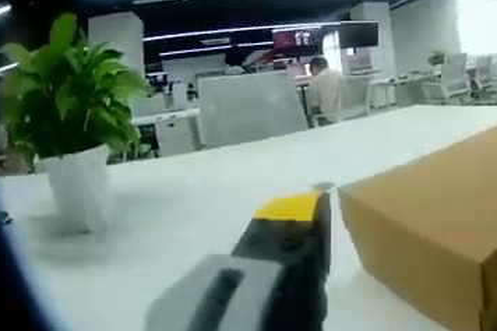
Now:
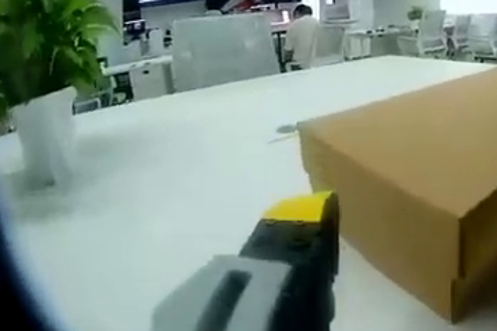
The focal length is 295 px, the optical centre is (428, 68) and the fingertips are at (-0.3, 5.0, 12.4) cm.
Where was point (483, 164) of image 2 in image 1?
out of view
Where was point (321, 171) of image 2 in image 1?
[364, 229]
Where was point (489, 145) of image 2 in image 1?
out of view
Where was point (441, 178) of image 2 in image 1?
[467, 225]
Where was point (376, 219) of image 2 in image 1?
[413, 269]
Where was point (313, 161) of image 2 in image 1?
[351, 219]
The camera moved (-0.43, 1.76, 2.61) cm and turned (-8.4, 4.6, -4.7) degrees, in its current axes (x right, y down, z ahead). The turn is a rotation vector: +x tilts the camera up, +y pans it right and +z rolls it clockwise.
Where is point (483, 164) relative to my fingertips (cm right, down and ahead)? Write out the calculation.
Match in image 1: out of view, so can't triangulate
Depth by eye: about 14.0 cm
Right of the camera: about 2.8 cm
Down from the camera: about 4.8 cm
Offset = (right, down, depth) - fingertips = (2.8, 4.8, 14.0) - (-0.3, 5.0, 12.4) = (3.1, -0.2, 1.6) cm
Between the fingers? no
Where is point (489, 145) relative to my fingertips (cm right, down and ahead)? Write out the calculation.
Match in image 1: out of view, so can't triangulate
Depth by eye: about 16.0 cm
Right of the camera: about 3.5 cm
Down from the camera: about 4.4 cm
Offset = (right, down, depth) - fingertips = (3.5, 4.4, 16.0) - (-0.3, 5.0, 12.4) = (3.8, -0.6, 3.6) cm
Between the fingers? no
